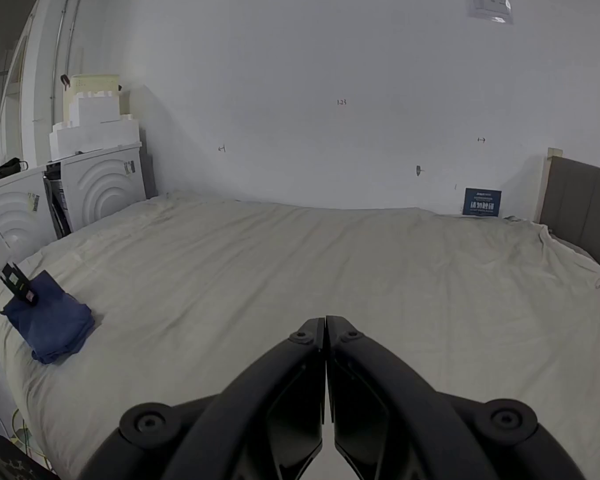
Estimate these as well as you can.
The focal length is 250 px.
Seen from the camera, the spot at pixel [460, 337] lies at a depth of 361 millimetres.
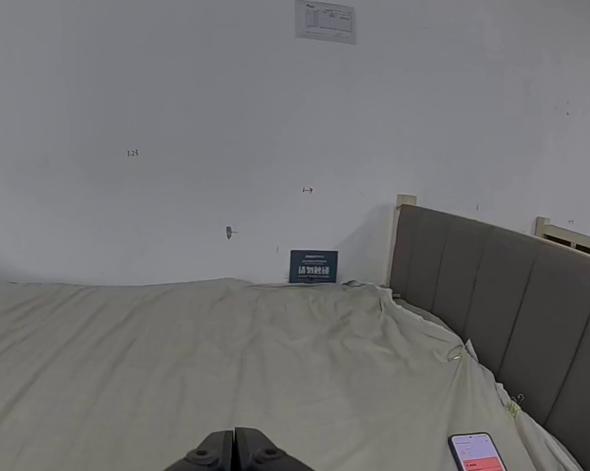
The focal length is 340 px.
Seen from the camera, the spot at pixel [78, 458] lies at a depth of 320 millimetres.
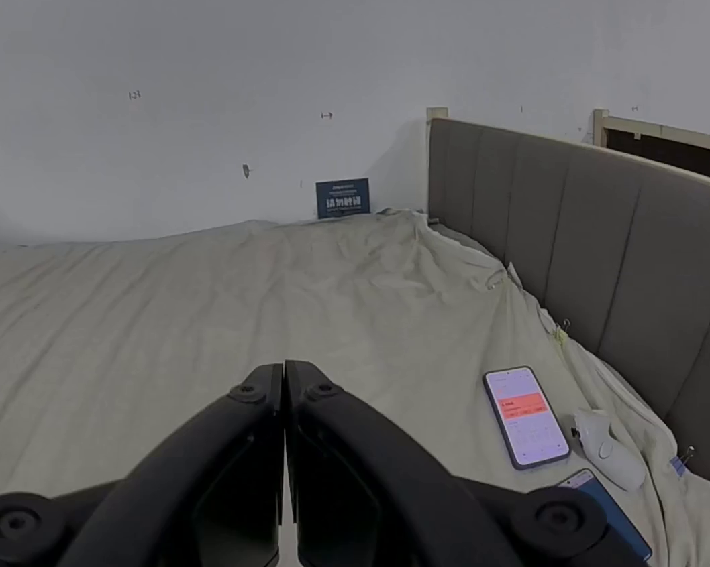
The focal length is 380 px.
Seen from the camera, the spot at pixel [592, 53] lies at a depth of 1198 millimetres.
